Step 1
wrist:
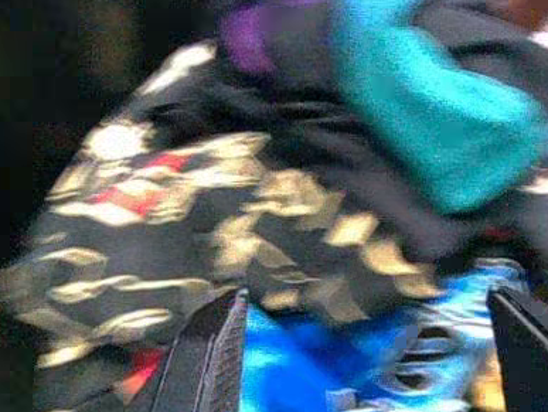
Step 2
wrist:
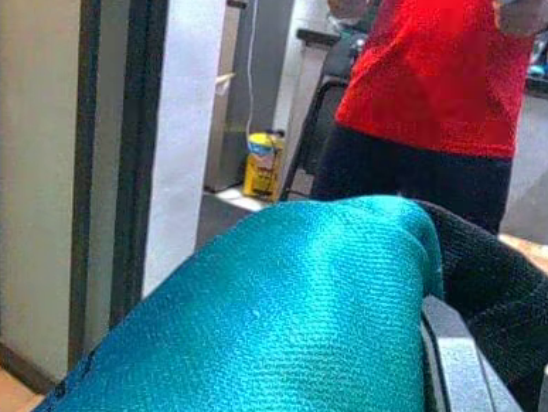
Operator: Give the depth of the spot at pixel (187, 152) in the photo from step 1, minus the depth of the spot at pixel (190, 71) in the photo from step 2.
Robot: -87.8 centimeters.
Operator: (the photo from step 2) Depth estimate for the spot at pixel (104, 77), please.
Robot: 102.6 centimeters.
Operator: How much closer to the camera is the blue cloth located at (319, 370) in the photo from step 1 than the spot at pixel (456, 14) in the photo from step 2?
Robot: 74.9 centimeters.
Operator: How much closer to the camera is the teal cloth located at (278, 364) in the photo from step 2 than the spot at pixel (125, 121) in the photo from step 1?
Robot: 29.1 centimeters.
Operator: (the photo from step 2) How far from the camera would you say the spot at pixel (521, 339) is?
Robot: 11.3 centimeters.
